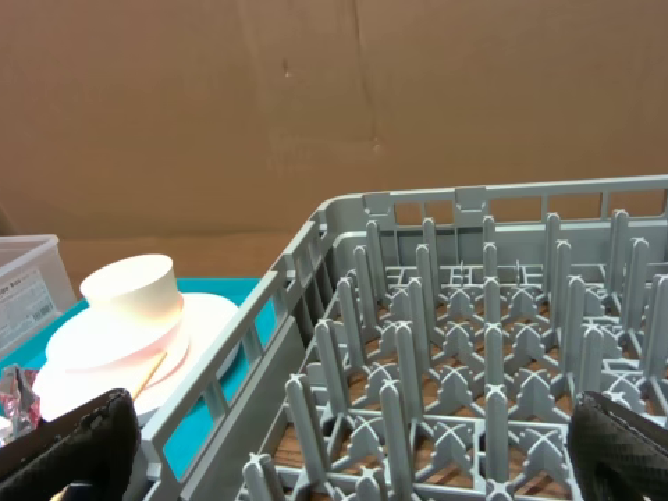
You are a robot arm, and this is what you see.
Going straight from the surface at <408, 78> to the surface at <92, 92> covers 0.481 metres.
The surface at <92, 92> appears at a camera distance of 0.693 metres.
Between the surface at <127, 124> and the surface at <17, 292>, the more distant from the lens is the surface at <127, 124>.
